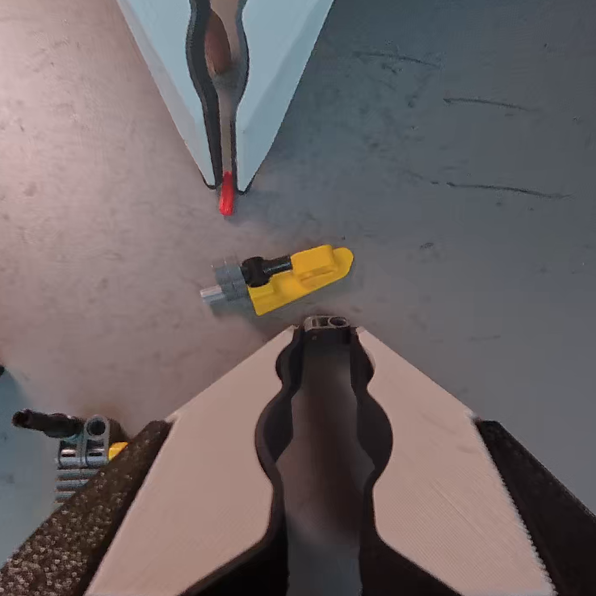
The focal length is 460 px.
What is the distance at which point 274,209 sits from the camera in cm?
17.7

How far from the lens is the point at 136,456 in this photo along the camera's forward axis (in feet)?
0.279

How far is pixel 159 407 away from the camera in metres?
0.149

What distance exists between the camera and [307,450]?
0.142 m

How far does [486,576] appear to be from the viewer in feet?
0.190

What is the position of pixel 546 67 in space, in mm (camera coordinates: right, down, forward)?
(100, -88, 197)

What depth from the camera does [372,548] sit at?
0.218 feet

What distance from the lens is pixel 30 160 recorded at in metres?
0.188

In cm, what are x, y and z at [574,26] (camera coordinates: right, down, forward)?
(11.4, -10.7, 20.4)

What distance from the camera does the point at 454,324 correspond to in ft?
0.513

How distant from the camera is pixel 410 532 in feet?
0.216
